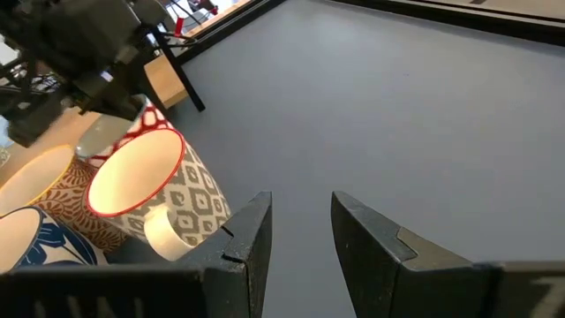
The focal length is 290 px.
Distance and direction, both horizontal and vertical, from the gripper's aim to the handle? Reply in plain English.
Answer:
Roughly 9.1cm left and 5.0cm down.
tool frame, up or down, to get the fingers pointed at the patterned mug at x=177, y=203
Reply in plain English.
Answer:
Move down.
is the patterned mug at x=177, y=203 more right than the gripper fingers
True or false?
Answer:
false
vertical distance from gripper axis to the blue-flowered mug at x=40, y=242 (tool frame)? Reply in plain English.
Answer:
8.0cm down relative to the gripper axis.
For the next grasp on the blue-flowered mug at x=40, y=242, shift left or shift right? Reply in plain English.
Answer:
That's left.
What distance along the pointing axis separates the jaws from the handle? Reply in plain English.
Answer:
6.3cm forward.
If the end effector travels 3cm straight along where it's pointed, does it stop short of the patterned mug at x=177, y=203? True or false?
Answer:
true
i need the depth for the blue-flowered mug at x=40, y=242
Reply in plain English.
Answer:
Approximately 22.0cm.
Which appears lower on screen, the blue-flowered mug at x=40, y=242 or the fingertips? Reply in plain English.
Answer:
The blue-flowered mug at x=40, y=242 is lower in the photo.
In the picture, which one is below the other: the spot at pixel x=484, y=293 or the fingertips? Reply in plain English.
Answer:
The spot at pixel x=484, y=293 appears below the fingertips in the picture.
